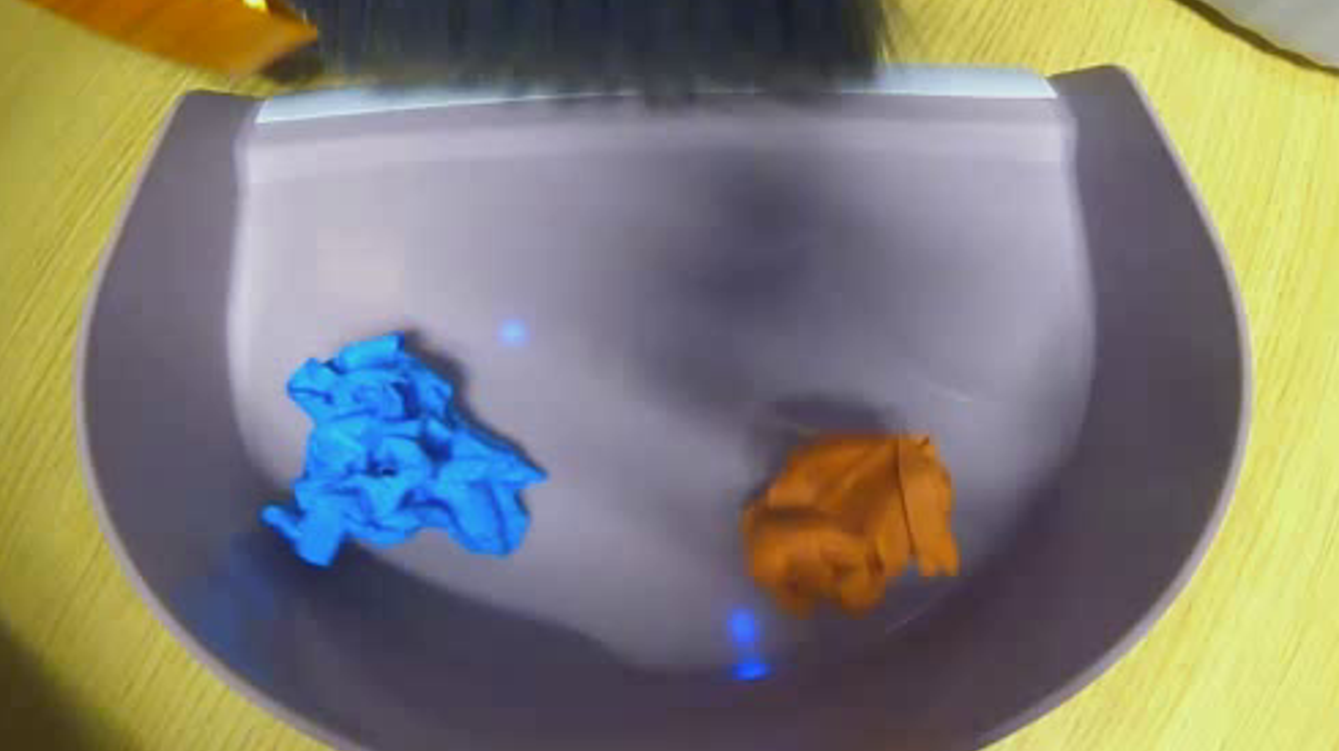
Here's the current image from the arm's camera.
Q: Pulling a string tight with the dustpan as the anchor and the blue scrap at pixel <405, 468> as the far end, which way does it stretch in the image, right or left?
a: right b: left
A: b
Q: Would the claim 'the dustpan sits to the left of the blue scrap at pixel <405, 468> from the camera's view' be accurate?
a: no b: yes
A: a
